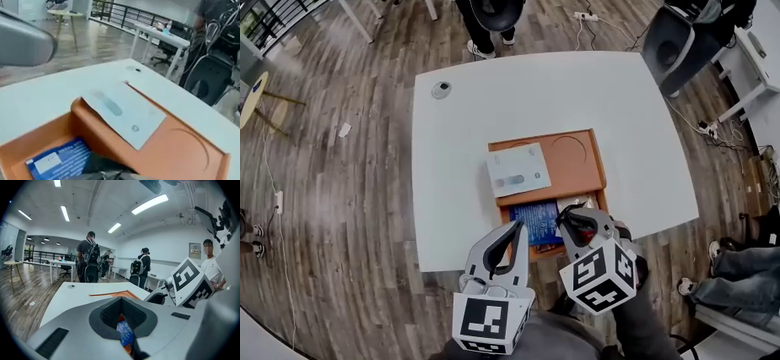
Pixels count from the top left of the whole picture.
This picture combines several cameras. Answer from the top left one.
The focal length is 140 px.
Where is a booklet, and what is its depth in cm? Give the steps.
Position in the image: (125, 108)
Endpoints: (99, 87), (153, 135)
Span in the image = √((153 - 99)² + (135 - 87)²) = 72 px
Actual span ≈ 11.6 cm
Distance = focal length × actual span / span in the image = 140 × 11.6 / 72 = 22.6 cm
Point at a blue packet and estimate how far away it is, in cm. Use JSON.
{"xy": [57, 162], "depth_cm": 18.7}
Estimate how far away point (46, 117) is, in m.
0.271
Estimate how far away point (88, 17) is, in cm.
500.0
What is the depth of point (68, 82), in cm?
38.2
